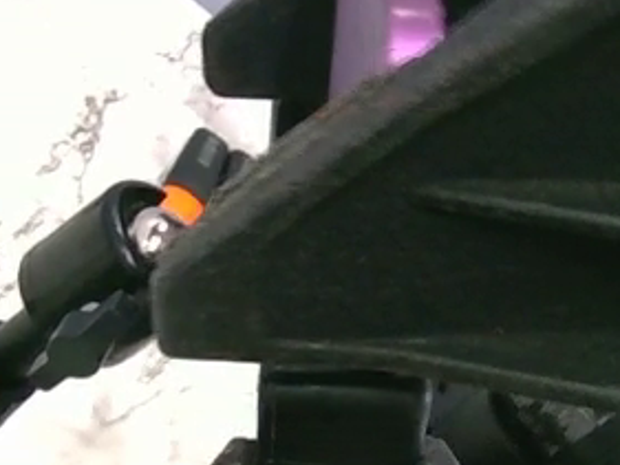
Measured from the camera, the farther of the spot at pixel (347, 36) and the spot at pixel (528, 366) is the spot at pixel (347, 36).
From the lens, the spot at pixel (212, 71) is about 17.3cm away.
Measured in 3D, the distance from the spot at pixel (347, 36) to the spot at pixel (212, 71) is 4.3cm.
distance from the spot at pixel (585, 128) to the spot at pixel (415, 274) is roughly 2.5cm
